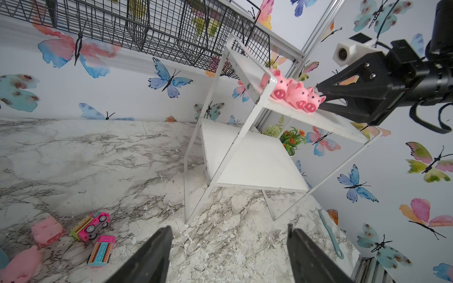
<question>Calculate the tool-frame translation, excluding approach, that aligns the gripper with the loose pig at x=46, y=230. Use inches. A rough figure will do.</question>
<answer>Aligning the claw with the loose pig at x=46, y=230 in the gripper's frame takes 12 inches to the left and 6 inches down.</answer>
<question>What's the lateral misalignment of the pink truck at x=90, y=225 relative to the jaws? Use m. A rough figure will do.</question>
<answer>Close to 0.25 metres to the left.</answer>
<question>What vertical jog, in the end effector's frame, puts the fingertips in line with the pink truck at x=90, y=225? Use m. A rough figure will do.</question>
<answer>The TCP, moving up or down in gripper coordinates to center on the pink truck at x=90, y=225, needs to go 0.16 metres down.</answer>
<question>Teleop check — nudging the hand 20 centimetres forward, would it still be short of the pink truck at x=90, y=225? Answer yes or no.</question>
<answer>no</answer>
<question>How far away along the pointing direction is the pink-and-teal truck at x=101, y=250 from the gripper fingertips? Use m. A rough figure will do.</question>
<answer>I'd say 0.10 metres.</answer>
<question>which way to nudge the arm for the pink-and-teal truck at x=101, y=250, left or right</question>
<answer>That's left.</answer>
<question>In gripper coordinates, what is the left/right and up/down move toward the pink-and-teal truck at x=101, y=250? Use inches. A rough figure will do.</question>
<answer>You'd move 8 inches to the left and 7 inches down.</answer>
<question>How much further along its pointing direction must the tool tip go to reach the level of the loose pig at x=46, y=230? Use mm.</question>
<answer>Still 107 millimetres.</answer>
